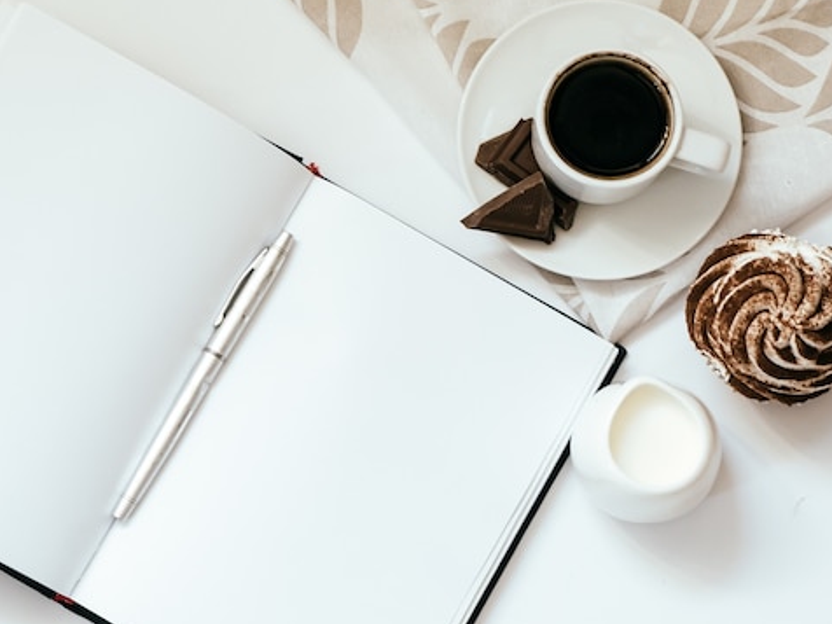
Range to the cupcake at (x=778, y=317)? Write numbers in words.
Six hundred ninety-seven millimetres

From this vantage point, how far off is the chocolate chunk at (x=518, y=212)? Write numbers in words.
Seven hundred twenty millimetres

From the camera, how far is the white coffee cup at (x=616, y=128)? Write numbers in words.
Seven hundred twelve millimetres

Looking at this photo, what's the depth of the small white ceramic jar at (x=645, y=450)? Write numbers in words.
Seven hundred six millimetres

Please compute the straight-line distance between the silver pen at (x=207, y=367) and the white coffee cup at (x=616, y=128). Write numbers in words.
One hundred ninety-nine millimetres

